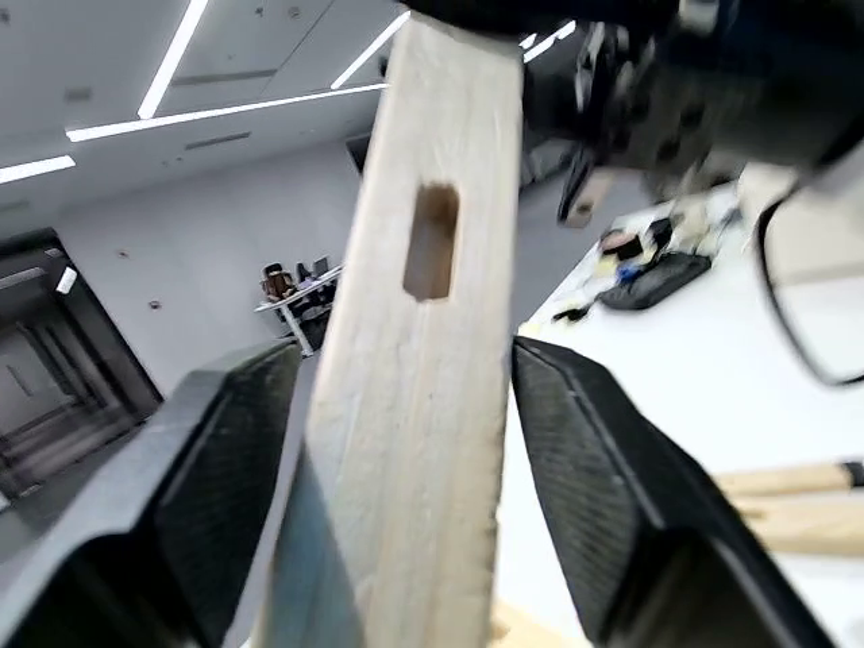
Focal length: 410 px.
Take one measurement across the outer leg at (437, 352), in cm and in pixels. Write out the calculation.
Actual span ~ 3.8 cm
Opposite edges: (331, 328), (507, 369)
Span in the image = sqrt((507 - 331)**2 + (369 - 328)**2) = 181 px
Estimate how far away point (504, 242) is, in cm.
9.7
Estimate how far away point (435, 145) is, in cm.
10.4
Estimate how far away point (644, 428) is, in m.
0.061
